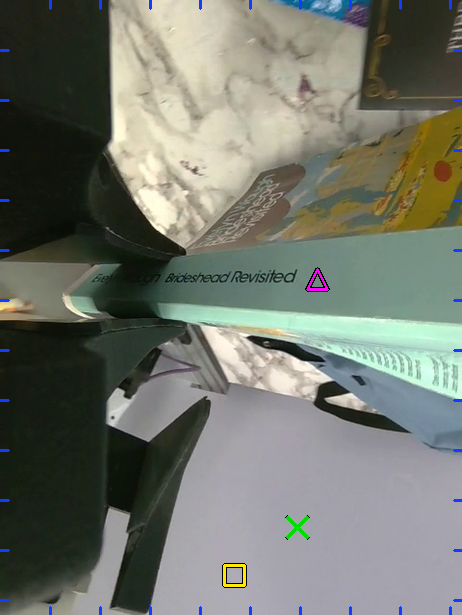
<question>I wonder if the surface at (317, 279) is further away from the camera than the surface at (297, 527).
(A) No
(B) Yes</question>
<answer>(A) No</answer>
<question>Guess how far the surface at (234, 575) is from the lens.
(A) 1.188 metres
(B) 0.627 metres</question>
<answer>(B) 0.627 metres</answer>
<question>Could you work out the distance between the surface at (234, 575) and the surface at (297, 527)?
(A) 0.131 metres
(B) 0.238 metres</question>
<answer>(A) 0.131 metres</answer>
